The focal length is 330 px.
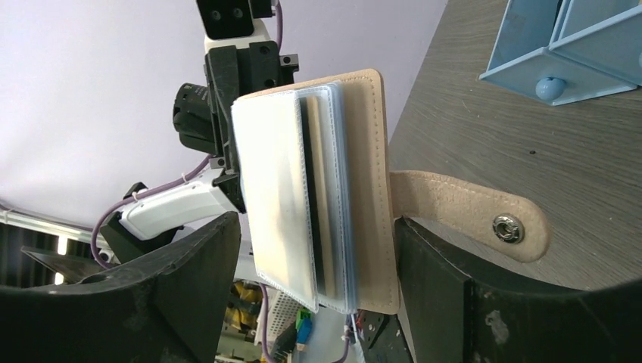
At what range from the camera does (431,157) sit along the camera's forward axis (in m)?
0.50

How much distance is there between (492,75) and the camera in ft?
0.89

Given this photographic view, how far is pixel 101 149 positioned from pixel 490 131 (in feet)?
2.68

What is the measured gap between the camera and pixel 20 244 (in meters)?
0.83

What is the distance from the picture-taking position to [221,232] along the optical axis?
120 mm

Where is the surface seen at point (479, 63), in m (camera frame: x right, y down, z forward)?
(0.215, -0.164, 0.446)

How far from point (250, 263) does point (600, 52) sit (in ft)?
1.58

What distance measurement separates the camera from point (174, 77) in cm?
71.7

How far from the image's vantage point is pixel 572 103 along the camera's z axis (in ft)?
0.91

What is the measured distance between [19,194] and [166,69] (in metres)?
0.50

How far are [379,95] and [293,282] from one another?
8.5 cm

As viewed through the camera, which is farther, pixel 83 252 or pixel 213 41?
pixel 83 252

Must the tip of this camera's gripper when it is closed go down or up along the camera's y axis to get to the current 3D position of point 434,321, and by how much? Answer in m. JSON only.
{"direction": "down", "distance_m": 0.024}

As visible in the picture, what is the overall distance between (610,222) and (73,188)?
99.5cm

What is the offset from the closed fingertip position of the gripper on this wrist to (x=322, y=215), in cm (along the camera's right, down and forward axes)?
(0.3, -0.4, -2.0)

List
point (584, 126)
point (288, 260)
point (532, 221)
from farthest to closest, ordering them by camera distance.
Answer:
point (584, 126) > point (288, 260) > point (532, 221)

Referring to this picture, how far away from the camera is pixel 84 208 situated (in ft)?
2.68

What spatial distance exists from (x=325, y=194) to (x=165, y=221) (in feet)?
1.28

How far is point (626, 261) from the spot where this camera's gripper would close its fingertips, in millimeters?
203

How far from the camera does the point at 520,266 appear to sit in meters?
0.28

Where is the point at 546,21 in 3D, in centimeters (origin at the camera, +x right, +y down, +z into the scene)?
(19.7, -14.2, 28.5)

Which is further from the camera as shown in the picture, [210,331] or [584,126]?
[584,126]

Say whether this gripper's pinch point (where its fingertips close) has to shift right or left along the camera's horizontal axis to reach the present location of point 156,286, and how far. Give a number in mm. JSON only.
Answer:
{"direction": "left", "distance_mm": 34}

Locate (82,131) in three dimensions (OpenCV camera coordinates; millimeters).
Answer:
(-557, -118, 752)

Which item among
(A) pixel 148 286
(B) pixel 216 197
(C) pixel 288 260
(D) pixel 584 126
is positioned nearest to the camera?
(A) pixel 148 286

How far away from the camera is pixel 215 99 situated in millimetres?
265

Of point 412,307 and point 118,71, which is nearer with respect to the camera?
point 412,307
